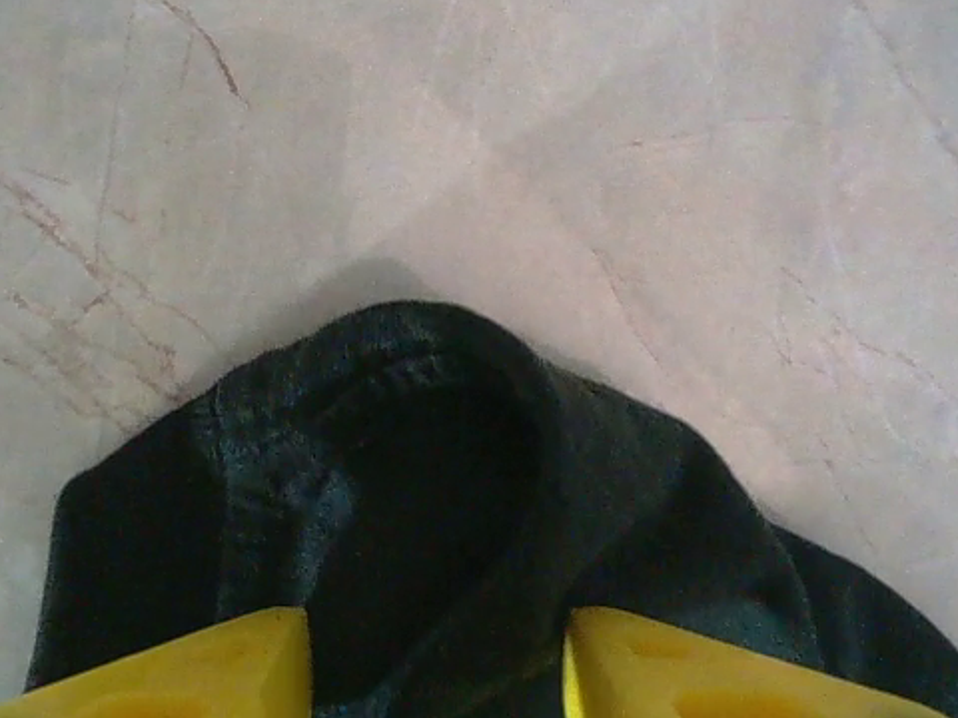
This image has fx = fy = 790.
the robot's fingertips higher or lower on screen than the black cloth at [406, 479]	Lower
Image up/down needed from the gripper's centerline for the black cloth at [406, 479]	Up
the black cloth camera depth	8.6 centimetres
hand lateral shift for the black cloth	Left 0.4 centimetres
